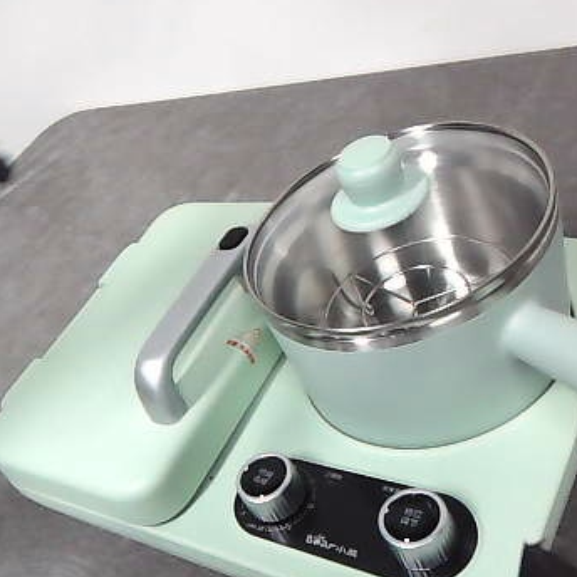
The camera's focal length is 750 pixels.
<question>Before I do anything, I need to know how wide the lid at <425, 222> is. Give it in cm. Reply in plain English.</question>
<answer>A gripper closing on the lid at <425, 222> needs an opening of about 9.7 centimeters.</answer>
<question>How long would the lid at <425, 222> be if I held it up to a ruler (cm)? Reply in plain English.</question>
<answer>The real-world length of the lid at <425, 222> comes to approximately 15.2 centimeters.</answer>
<question>Quick one: depth of the pot (cm)? Reply in plain English.</question>
<answer>From the lens, the pot is about 39.4 centimeters away.</answer>
